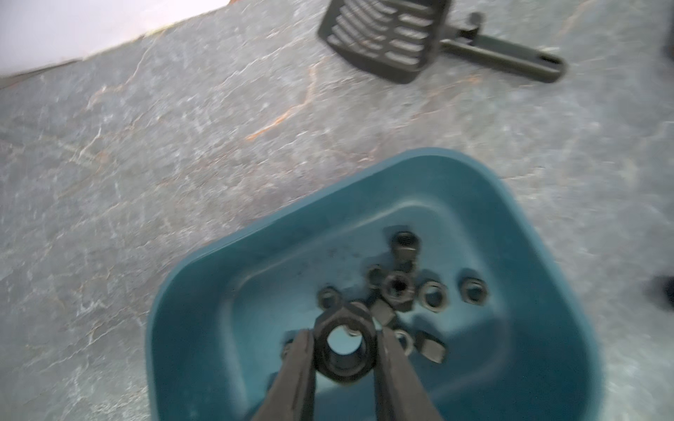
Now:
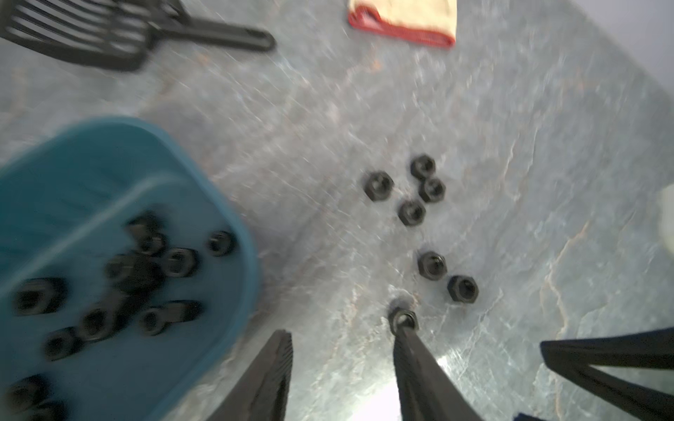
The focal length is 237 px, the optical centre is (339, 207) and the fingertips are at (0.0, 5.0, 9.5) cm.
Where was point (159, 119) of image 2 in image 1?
[419, 137]
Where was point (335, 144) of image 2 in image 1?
[626, 215]
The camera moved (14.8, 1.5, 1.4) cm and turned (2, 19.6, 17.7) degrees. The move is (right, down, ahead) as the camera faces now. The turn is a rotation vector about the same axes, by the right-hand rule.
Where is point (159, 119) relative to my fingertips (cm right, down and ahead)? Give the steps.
Same point in image 1: (419, 137)
Lens distortion: small
Without the rotation = (419, 137) rotated by (-2, -19.6, -17.7) degrees = (314, 141)
Parallax in x = 314 - 159 = 155 px
Pixels from centre = 314 - 339 = -25 px
Depth = (focal length * move right - pixels from centre * move ahead) / parallax = (237 * 14.8 - (-25) * 1.4) / 155 = (3507.6 - (-35)) / 155 = 3542.6 / 155 = 22.9 cm
Right of the camera ≈ -17.4 cm
Down from the camera ≈ -8.0 cm
Offset = (right, down, depth) - fingertips = (-17.4, -8.0, 22.9) - (0.0, 5.0, 9.5) = (-17.4, -13.0, 13.4) cm
Between the fingers? no
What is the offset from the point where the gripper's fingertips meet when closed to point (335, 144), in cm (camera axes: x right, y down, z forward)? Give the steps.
Same point in image 1: (626, 215)
Lens distortion: small
Without the rotation = (626, 215) rotated by (-2, -19.6, -17.7) degrees = (474, 166)
Parallax in x = 474 - 335 = 139 px
Pixels from centre = 474 - 339 = 135 px
Depth = (focal length * move right - pixels from centre * move ahead) / parallax = (237 * 14.8 - 135 * 1.4) / 139 = (3507.6 - 189) / 139 = 3318.6 / 139 = 23.9 cm
Right of the camera ≈ -0.4 cm
Down from the camera ≈ -5.9 cm
Offset = (right, down, depth) - fingertips = (-0.4, -5.9, 23.9) - (0.0, 5.0, 9.5) = (-0.4, -10.9, 14.4) cm
Between the fingers? no
